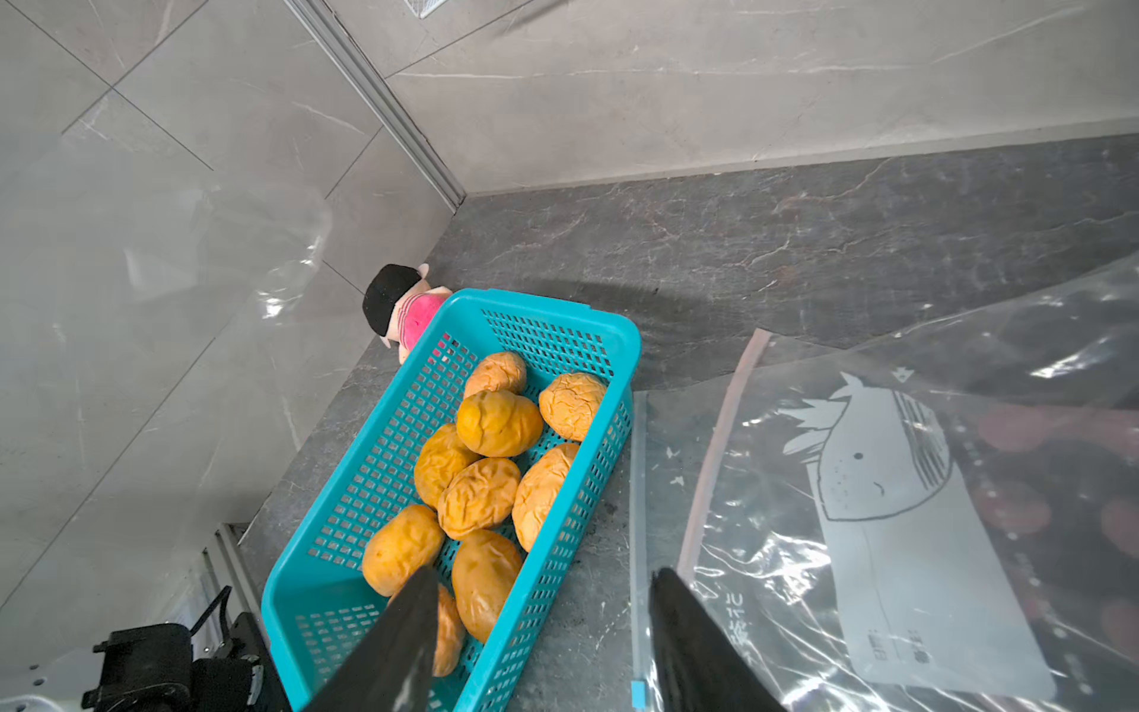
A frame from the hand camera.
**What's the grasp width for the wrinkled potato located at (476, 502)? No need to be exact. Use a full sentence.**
For the wrinkled potato located at (476, 502), the width is 0.06 m.

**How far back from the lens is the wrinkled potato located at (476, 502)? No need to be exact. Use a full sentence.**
Relative to the camera, the wrinkled potato located at (476, 502) sits at a depth of 0.37 m.

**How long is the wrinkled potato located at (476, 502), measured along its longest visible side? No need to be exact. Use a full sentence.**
The longest visible dimension of the wrinkled potato located at (476, 502) is 0.09 m.

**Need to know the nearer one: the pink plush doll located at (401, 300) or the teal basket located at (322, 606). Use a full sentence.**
Between the pink plush doll located at (401, 300) and the teal basket located at (322, 606), the one that comes first in depth is the teal basket.

